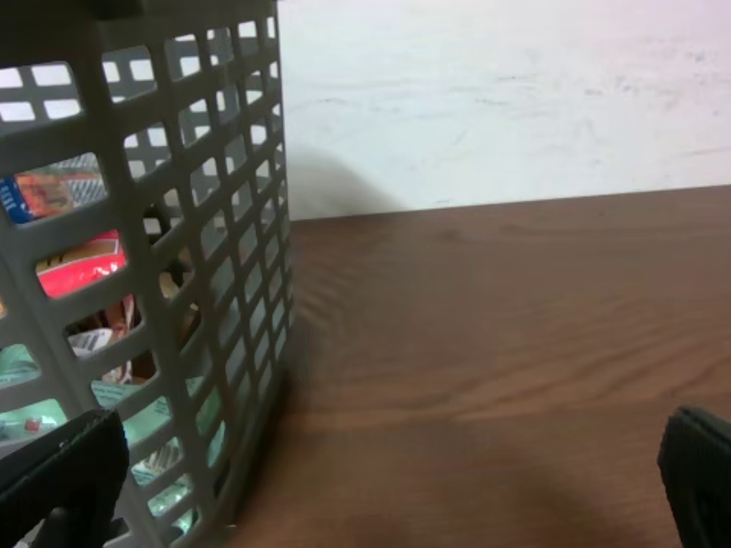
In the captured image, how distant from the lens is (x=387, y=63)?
533mm

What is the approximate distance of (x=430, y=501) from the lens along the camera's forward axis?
275mm

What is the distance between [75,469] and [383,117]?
1.737ft

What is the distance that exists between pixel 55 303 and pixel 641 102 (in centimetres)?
61.9

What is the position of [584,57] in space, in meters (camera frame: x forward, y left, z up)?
(0.530, -0.243, 0.241)

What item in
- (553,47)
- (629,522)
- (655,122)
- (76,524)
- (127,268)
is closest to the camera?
(76,524)

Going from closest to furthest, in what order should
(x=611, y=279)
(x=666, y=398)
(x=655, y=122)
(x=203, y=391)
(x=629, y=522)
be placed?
1. (x=203, y=391)
2. (x=629, y=522)
3. (x=666, y=398)
4. (x=611, y=279)
5. (x=655, y=122)

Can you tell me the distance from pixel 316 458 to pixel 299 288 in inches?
8.20

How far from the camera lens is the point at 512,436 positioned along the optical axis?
1.007 ft

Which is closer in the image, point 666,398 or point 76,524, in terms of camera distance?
point 76,524

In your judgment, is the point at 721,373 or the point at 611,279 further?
the point at 611,279

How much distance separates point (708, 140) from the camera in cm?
57.9

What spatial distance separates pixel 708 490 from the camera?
0.252 feet

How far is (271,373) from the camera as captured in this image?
0.317 meters

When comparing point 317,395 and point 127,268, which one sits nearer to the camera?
point 127,268

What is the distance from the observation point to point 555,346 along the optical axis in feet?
1.234

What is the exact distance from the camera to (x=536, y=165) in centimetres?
59.3

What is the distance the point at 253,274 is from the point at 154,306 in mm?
101

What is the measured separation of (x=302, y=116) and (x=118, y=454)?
1.682ft

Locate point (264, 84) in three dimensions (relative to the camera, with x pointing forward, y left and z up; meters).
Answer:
(0.259, 0.052, 0.098)

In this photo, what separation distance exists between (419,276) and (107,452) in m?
0.409

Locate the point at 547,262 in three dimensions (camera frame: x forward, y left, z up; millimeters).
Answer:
(487, -184, 12)

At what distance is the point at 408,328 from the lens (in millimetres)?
416
